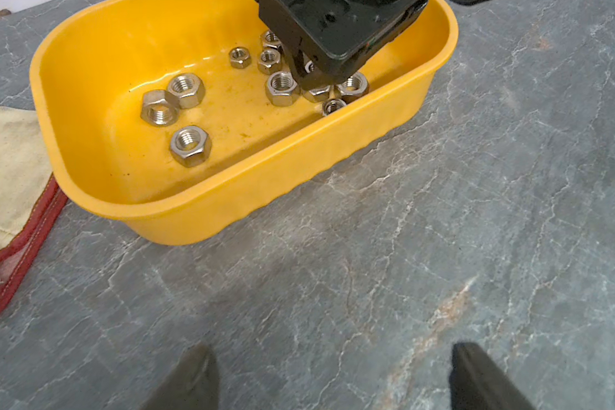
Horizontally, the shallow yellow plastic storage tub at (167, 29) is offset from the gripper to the left.
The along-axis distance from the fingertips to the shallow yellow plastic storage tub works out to 0.226 meters.
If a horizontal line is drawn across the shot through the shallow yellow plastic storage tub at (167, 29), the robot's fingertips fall below it.
